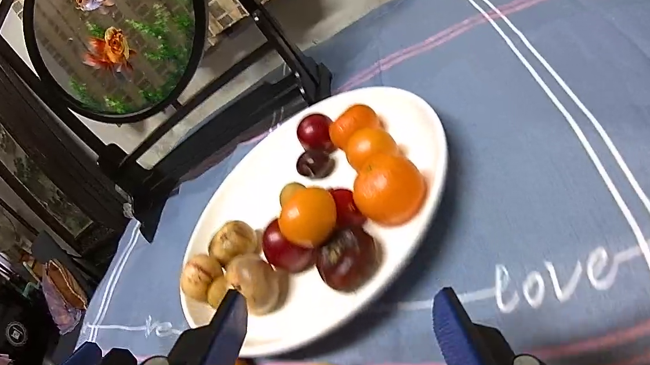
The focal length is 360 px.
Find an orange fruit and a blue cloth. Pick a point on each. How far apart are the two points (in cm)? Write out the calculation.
Orange fruit: at (390, 188), depth ≈ 21.1 cm
Blue cloth: at (631, 146), depth ≈ 15.4 cm
Offset across the image ≈ 14.1 cm
Depth offset = 21.1 - 15.4 = 5.7 cm
Straight-line distance = √(offset across the image² + depth offset²) = √(14.1² + 5.7²) = 15.2 cm
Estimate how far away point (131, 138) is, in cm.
130.7
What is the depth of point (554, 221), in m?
0.17
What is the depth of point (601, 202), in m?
0.15
